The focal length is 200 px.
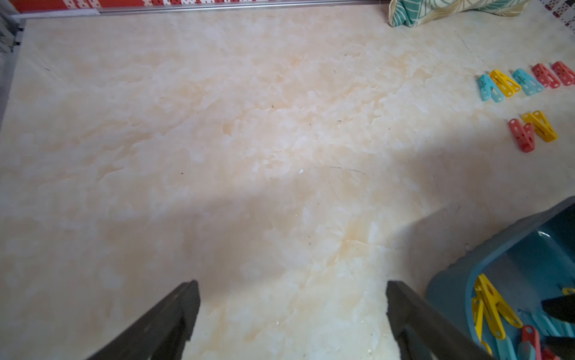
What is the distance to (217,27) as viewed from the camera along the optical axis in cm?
33.2

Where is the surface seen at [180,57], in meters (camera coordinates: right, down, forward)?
(-0.162, -0.164, 0.296)

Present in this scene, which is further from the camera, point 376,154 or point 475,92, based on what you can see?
point 475,92

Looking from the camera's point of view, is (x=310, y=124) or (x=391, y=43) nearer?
(x=310, y=124)

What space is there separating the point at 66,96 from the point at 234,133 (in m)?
0.207

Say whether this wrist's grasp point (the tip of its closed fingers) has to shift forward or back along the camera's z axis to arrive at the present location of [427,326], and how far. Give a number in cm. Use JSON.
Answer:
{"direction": "back", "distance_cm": 2.7}

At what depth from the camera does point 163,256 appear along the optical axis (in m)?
0.196

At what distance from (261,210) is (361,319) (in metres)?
0.143

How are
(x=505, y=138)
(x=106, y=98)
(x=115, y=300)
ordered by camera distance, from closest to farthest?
(x=115, y=300) → (x=106, y=98) → (x=505, y=138)

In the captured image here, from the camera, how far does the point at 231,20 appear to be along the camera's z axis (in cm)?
34.4

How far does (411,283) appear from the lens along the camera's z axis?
21.9 cm

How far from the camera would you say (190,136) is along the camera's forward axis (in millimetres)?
249

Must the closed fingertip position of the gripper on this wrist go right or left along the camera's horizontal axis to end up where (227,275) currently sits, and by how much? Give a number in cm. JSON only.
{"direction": "left", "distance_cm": 6.2}

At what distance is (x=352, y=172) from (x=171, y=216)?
0.706 ft

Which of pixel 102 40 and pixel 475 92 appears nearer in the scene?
pixel 102 40

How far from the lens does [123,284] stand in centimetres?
18.3

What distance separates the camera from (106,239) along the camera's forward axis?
0.195 m

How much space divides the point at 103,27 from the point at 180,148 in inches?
9.20

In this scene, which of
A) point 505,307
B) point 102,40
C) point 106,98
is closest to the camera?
point 505,307

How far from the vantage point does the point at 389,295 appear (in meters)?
0.096

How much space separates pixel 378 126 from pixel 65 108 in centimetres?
40.4

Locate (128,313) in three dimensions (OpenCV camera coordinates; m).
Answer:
(-0.141, 0.111, 0.176)

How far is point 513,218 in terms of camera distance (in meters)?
0.270

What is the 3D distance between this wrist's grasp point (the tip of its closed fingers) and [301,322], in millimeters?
124

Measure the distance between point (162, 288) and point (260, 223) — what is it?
0.105m

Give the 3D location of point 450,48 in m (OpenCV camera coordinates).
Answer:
(0.320, -0.241, 0.404)

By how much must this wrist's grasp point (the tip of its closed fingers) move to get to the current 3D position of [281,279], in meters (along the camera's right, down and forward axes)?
(-0.009, 0.046, 0.107)
